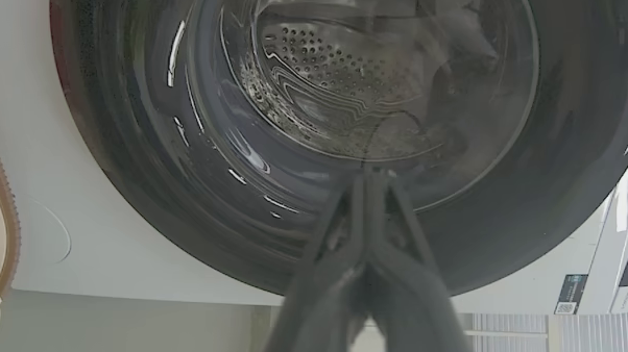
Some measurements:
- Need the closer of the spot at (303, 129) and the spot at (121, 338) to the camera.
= spot at (303, 129)
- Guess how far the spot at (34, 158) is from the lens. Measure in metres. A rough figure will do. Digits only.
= 0.57
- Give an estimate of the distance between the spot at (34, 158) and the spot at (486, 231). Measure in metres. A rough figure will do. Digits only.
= 0.47
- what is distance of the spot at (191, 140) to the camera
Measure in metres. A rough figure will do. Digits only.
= 0.50
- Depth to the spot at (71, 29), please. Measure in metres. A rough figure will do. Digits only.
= 0.44
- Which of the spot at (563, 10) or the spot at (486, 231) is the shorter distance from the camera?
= spot at (563, 10)
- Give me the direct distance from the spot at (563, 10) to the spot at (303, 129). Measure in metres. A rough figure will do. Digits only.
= 0.29
